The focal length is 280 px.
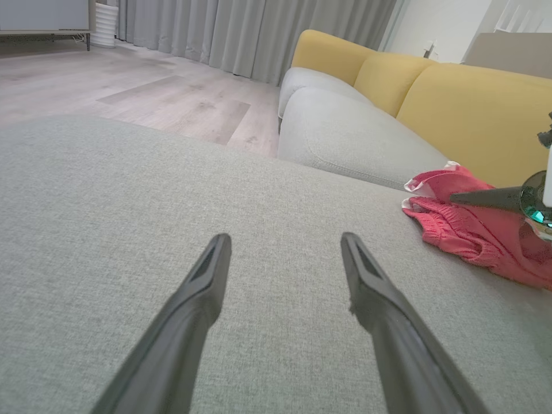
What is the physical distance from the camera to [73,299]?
6.68 inches

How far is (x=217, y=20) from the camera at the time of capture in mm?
3262

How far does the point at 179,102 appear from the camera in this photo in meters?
1.891

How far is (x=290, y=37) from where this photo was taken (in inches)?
131.62

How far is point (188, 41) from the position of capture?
3.384 m

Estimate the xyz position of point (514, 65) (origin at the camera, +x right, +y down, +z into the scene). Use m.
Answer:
(1.070, -0.639, 1.211)

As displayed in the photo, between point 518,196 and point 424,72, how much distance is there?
1493mm

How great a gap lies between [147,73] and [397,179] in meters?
2.356

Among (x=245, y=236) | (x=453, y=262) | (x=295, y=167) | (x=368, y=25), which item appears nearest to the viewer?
(x=245, y=236)

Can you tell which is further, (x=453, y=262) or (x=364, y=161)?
(x=364, y=161)

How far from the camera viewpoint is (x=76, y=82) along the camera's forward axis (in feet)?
5.541

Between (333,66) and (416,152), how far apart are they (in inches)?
86.23

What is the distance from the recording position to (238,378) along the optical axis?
0.514 feet

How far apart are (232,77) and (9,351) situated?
3.462m

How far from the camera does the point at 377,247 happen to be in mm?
286

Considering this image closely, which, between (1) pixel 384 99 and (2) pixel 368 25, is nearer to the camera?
(1) pixel 384 99

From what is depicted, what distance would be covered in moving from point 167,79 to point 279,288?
2.558 meters

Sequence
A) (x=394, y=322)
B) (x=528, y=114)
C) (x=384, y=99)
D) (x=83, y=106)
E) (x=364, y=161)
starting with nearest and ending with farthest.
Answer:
(x=394, y=322) → (x=364, y=161) → (x=528, y=114) → (x=83, y=106) → (x=384, y=99)

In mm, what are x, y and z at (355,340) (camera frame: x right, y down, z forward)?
(56, 94, 192)

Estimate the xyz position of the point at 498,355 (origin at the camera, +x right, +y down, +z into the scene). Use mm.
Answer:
(178, 119, 209)

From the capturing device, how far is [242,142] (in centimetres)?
156.1

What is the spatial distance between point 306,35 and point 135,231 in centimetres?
293.2

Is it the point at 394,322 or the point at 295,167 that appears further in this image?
the point at 295,167
